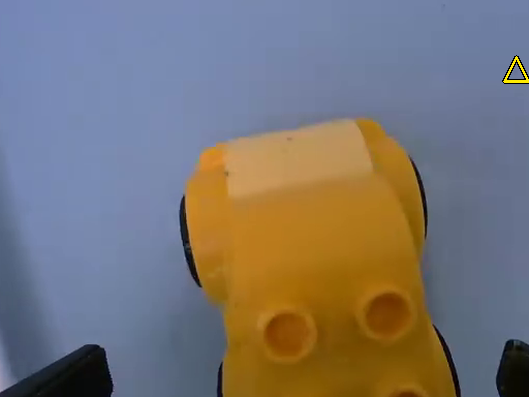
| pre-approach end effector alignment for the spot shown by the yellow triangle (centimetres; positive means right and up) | (+7.1, +5.9) |
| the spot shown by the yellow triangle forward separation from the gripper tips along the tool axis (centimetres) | 7.2 |
